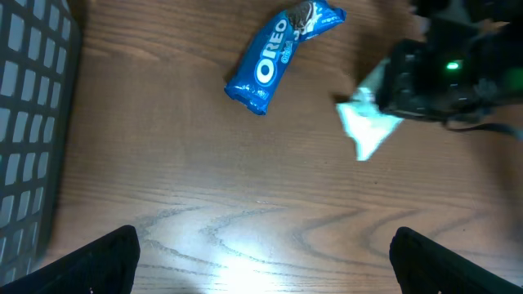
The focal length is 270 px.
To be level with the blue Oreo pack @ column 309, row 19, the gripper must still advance eleven inches.
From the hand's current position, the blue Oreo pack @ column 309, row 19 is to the right.
